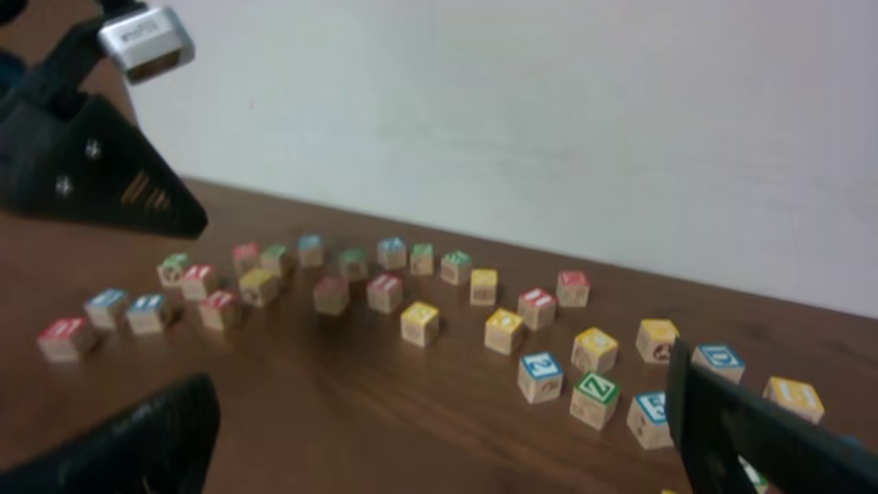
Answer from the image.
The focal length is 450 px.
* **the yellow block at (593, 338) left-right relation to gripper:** right
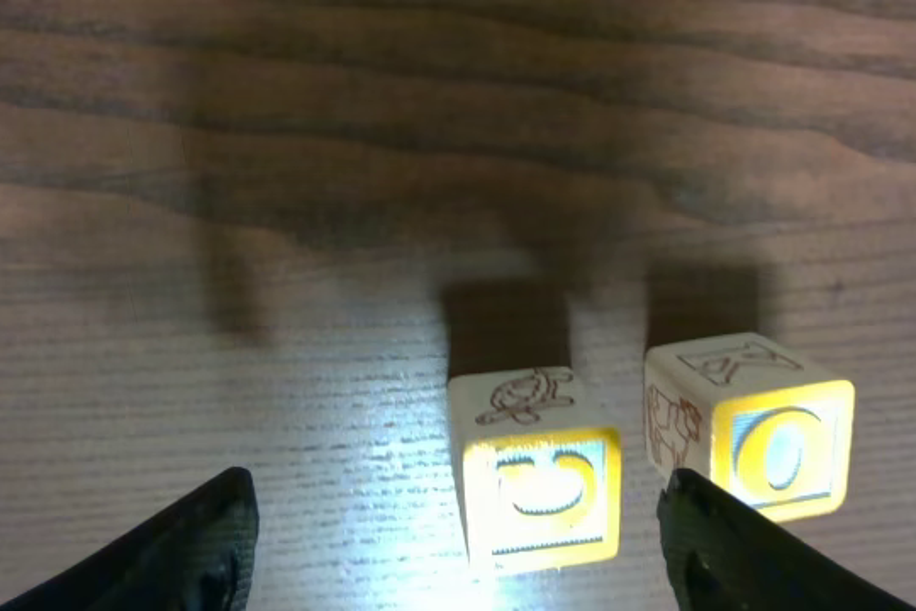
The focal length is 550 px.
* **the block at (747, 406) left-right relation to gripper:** right
